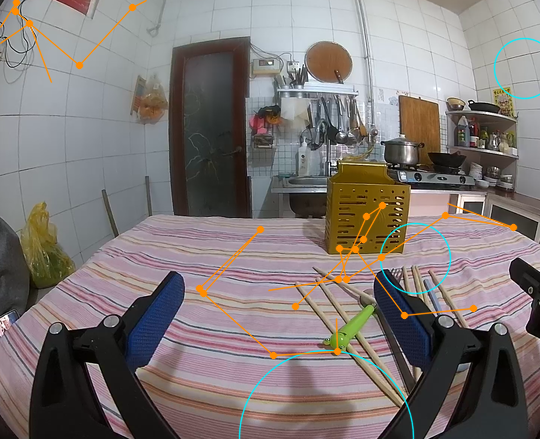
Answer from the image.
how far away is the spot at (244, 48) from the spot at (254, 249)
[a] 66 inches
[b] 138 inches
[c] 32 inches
a

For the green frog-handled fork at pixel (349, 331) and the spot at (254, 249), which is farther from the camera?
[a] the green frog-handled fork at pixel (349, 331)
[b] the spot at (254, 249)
b

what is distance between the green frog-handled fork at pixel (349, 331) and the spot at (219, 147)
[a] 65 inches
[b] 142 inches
a

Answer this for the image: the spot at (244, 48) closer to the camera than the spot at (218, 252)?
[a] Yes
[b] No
b

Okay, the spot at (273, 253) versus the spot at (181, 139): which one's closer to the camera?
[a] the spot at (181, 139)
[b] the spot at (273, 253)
b

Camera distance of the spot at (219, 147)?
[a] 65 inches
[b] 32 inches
a

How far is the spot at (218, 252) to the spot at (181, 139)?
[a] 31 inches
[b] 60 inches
b

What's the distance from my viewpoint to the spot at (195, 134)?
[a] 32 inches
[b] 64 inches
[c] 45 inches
b

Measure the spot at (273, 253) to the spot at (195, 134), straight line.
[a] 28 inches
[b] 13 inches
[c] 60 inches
c

